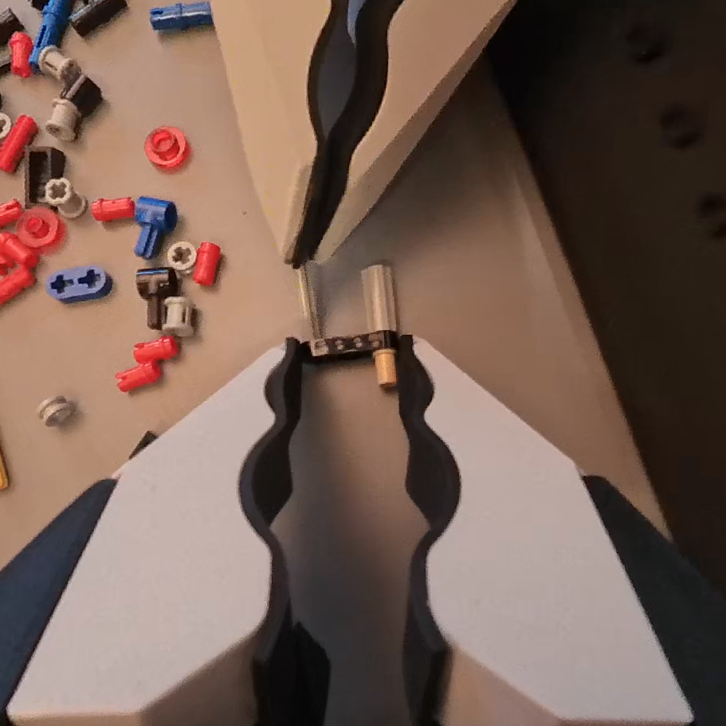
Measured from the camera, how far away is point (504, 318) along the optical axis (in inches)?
6.13

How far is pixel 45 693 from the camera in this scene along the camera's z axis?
0.062 metres

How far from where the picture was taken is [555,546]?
81mm

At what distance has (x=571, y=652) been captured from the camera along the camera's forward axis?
0.067m

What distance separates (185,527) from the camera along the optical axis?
8.3 centimetres

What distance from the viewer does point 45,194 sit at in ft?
0.554

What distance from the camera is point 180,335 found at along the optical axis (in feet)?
0.516

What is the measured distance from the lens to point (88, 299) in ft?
0.533

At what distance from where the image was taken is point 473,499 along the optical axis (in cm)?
8.9
